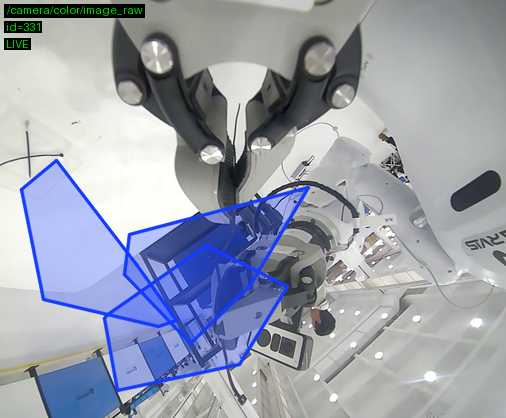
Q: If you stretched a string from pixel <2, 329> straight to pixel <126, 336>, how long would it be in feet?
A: 9.1 ft
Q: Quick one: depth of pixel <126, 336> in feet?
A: 12.8 ft
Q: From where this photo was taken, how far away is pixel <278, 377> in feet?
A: 19.2 ft
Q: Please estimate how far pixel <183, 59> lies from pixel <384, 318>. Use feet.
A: 23.4 ft
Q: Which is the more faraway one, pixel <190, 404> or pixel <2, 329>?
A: Pixel <190, 404>
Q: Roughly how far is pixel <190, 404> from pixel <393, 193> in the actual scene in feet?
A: 23.0 ft
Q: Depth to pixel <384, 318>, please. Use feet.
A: 18.6 ft
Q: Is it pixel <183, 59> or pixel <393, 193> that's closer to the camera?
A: Pixel <183, 59>
